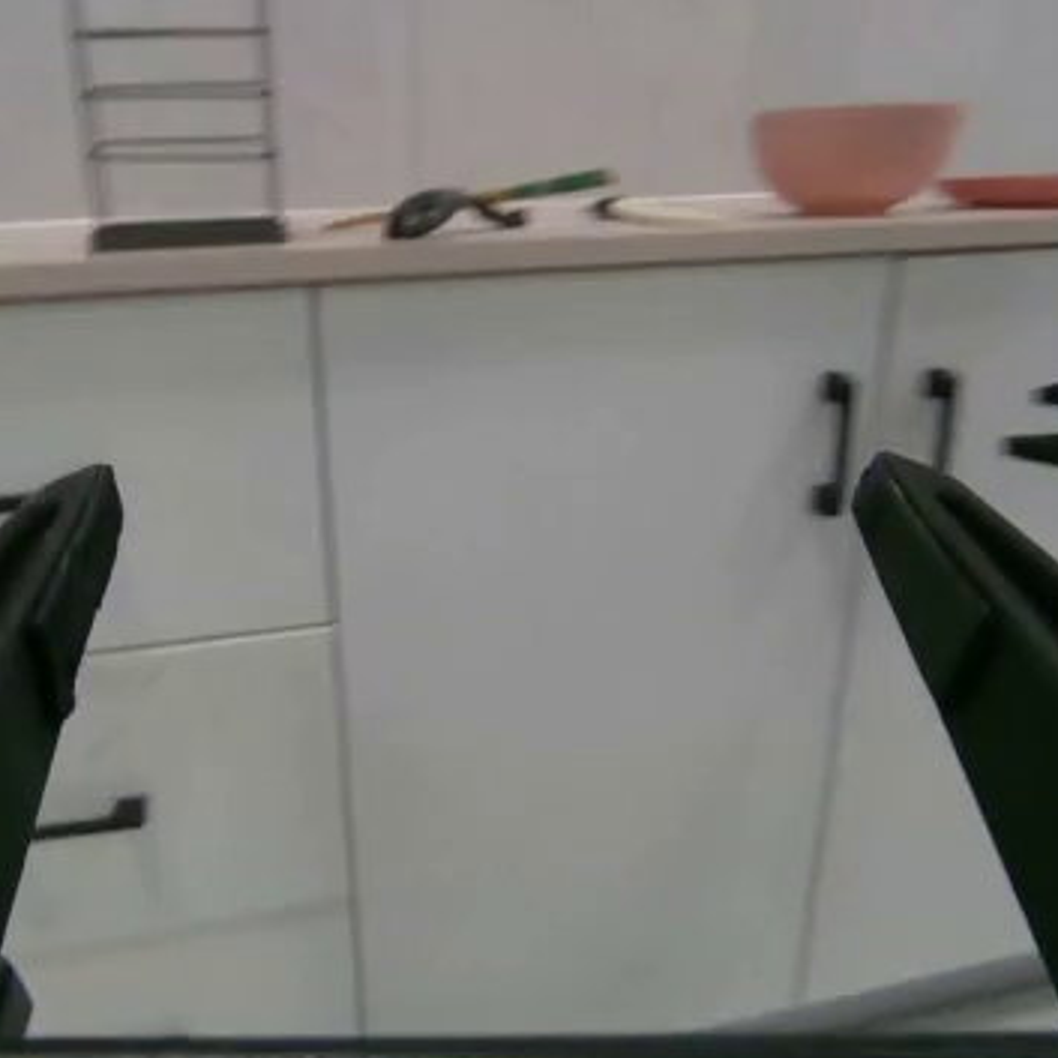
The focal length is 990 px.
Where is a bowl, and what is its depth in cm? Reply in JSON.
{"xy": [843, 154], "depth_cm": 68.4}
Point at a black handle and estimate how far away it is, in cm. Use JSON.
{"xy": [837, 388], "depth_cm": 67.9}
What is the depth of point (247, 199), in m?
1.119
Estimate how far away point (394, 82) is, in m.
1.117
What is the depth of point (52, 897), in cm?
67.7
